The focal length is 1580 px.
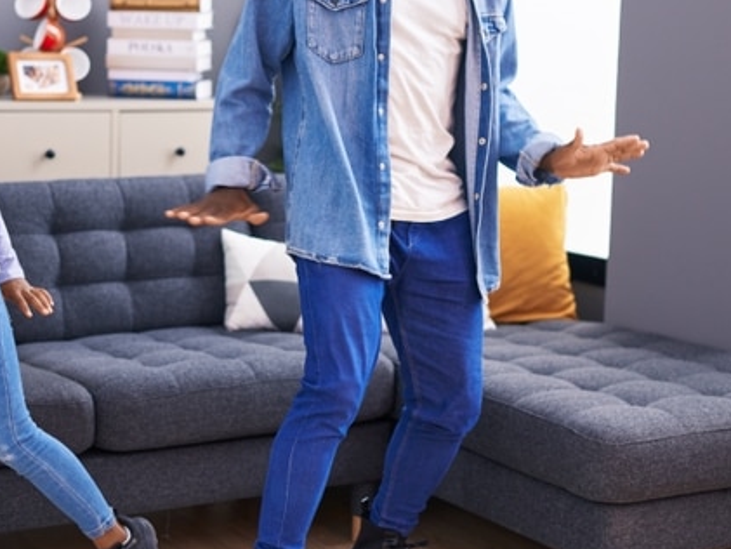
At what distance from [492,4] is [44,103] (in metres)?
1.91

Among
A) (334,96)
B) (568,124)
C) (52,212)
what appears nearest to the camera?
(334,96)

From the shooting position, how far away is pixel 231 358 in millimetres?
3381

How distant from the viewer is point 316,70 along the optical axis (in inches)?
105

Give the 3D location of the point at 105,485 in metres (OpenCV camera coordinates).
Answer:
(-0.52, 0.42, 3.14)

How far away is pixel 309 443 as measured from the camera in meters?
2.70

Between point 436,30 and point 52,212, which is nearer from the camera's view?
point 436,30

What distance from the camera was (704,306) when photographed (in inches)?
147

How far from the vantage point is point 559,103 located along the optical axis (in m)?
4.60

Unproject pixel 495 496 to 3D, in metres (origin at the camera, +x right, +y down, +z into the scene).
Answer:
(0.26, 0.45, 3.22)

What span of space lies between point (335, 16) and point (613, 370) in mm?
1131

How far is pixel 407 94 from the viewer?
2729 mm

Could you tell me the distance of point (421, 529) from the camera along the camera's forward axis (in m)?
3.64

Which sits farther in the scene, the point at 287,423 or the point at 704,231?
the point at 704,231

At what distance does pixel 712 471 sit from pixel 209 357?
1.08 m

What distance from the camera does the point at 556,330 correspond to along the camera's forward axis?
3874 mm

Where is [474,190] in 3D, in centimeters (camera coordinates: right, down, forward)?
(19, -15, 279)

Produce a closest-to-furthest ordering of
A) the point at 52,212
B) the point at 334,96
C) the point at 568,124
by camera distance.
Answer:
the point at 334,96, the point at 52,212, the point at 568,124

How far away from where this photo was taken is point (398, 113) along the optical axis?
2.73m

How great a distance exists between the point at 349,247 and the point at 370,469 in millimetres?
950

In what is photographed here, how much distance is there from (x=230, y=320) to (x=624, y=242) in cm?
101

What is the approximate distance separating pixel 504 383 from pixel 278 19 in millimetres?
950
